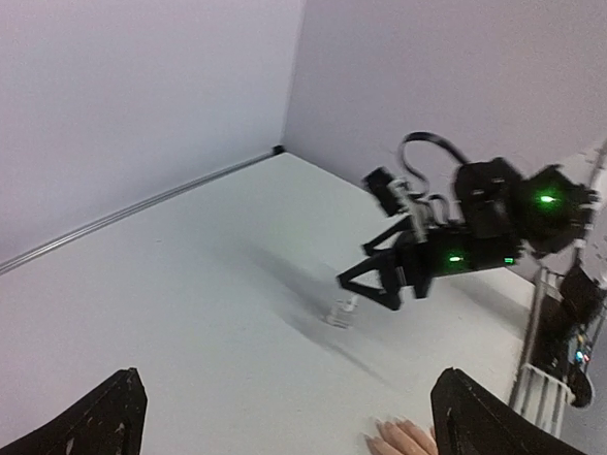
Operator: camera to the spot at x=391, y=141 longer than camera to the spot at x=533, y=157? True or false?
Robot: True
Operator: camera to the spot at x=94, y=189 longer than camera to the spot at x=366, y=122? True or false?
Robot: False
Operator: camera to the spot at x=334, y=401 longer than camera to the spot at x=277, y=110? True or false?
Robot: False
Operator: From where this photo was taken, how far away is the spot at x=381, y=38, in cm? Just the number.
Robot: 69.5
